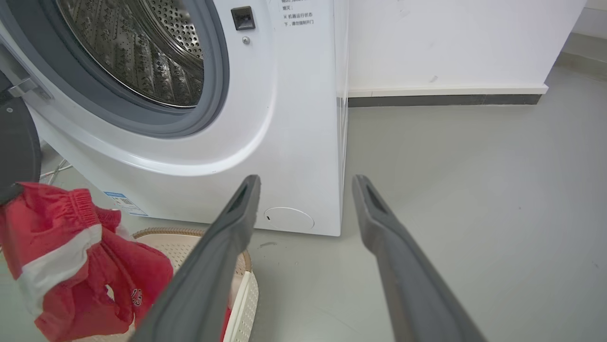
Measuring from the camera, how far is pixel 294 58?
259 mm

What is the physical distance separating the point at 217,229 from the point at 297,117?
254 millimetres

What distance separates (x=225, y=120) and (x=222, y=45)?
11.7cm

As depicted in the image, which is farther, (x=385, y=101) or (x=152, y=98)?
(x=385, y=101)

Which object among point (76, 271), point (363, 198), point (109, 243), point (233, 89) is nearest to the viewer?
point (363, 198)

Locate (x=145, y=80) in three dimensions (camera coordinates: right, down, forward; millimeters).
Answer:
(-350, -196, 520)

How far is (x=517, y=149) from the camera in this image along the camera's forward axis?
68.0 centimetres

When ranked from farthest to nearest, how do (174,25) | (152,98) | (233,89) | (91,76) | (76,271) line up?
(174,25)
(152,98)
(91,76)
(233,89)
(76,271)

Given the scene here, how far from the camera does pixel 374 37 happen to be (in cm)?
76.2

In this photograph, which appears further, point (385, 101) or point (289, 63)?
point (385, 101)

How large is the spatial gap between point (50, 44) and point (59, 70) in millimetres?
40

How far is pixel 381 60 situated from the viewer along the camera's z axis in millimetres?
807

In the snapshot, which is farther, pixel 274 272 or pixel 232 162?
pixel 274 272

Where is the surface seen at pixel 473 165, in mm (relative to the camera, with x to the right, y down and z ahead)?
(499, -5, 666)

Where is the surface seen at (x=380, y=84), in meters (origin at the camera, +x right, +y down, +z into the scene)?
(0.294, -0.308, 0.870)

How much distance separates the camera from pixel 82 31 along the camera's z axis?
41.5cm

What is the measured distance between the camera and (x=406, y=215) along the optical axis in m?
0.59

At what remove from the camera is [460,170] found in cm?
66.1

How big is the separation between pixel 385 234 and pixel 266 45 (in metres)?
0.26

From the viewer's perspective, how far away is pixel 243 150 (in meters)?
0.40

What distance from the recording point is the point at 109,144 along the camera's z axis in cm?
46.5

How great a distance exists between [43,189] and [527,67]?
45.95 inches

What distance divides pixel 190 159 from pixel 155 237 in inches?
7.55
